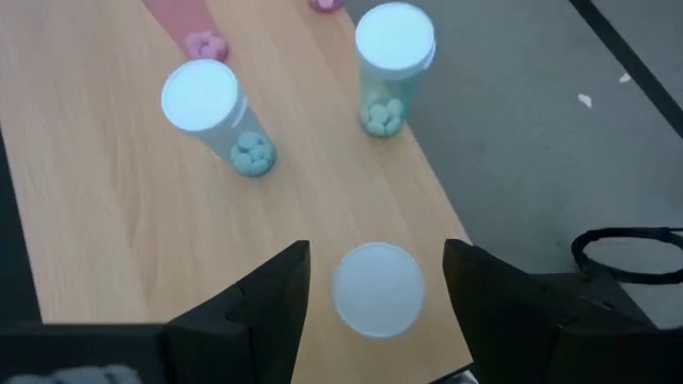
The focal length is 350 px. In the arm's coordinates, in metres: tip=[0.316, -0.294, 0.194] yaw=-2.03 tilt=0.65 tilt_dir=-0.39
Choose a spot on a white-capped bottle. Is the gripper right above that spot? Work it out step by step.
White-capped bottle: pixel (378, 288)
Where the gripper would land: (376, 252)
Error right in the picture: about 0.000 m
Error up in the picture: about -0.011 m
Picture right, in the arm's axes = (cos(yaw), sin(yaw)) = (cos(-2.03), sin(-2.03)) = (-0.443, -0.896)
Picture up, in the arm's axes = (-sin(yaw), cos(yaw)) = (0.896, -0.443)
Move = error right * picture right + error up * picture up = 0.000 * (-0.443, -0.896) + (-0.011) * (0.896, -0.443) = (-0.010, 0.005) m
Goal = tip + move = (0.316, -0.294) + (-0.010, 0.005) = (0.306, -0.289) m
Length of the move = sqrt((-0.010)^2 + 0.005^2) = 0.011 m
Lined up (within 0.02 m)? 0.011 < 0.02, so yes
